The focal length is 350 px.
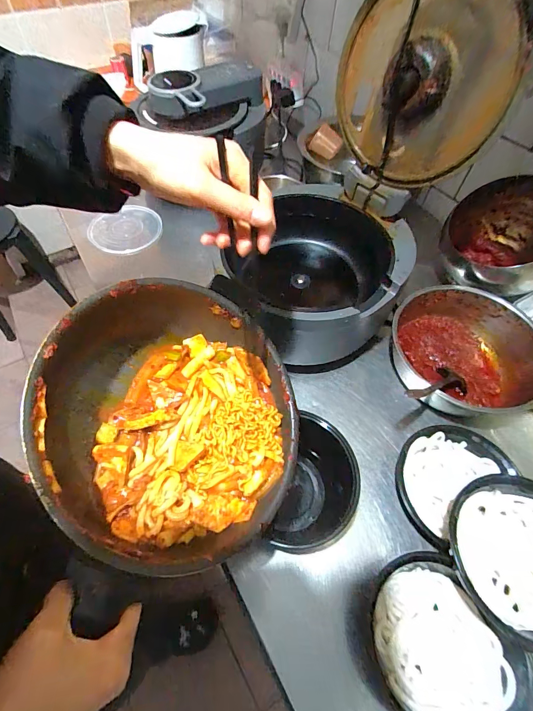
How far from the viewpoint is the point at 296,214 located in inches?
27.11

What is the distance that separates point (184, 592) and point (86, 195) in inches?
46.49

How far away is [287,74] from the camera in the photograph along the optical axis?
1.085 metres

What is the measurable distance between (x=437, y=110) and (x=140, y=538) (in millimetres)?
647

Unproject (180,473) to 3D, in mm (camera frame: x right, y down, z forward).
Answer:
(-92, 122, 368)

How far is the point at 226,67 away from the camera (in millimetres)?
841

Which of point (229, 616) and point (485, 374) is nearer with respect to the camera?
point (485, 374)

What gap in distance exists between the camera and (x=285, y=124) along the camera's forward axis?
1208 millimetres

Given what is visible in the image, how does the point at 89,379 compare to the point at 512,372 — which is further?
the point at 512,372

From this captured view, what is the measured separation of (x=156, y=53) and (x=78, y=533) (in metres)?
1.259

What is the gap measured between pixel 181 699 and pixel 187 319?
4.544ft

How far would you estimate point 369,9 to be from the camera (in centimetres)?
50.0

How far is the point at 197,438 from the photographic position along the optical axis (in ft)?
1.279

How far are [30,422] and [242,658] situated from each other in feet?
3.695

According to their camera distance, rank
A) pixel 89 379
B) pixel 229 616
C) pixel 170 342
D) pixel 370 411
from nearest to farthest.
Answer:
pixel 89 379 < pixel 170 342 < pixel 370 411 < pixel 229 616

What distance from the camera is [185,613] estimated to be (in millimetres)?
1071

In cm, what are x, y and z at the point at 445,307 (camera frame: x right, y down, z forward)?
(33.5, -9.4, 68.9)

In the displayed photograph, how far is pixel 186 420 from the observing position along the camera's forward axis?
1.289ft

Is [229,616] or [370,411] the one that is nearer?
[370,411]

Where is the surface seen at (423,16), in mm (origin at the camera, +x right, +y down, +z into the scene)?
(202, -441, 456)

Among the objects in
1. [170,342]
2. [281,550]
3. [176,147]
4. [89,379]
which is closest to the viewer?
[176,147]

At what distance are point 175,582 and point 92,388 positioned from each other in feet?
3.308

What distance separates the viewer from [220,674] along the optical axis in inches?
47.41
